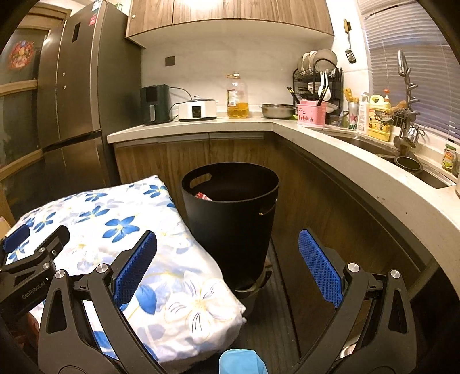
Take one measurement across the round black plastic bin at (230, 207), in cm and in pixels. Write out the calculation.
Actual size ≈ 18.6 cm
Edges: (189, 224), (271, 231)
Size in the image = sqrt((271 - 189)^2 + (231 - 224)^2) = 82 px
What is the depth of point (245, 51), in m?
1.16
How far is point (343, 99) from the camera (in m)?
0.92
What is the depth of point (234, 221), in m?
0.32
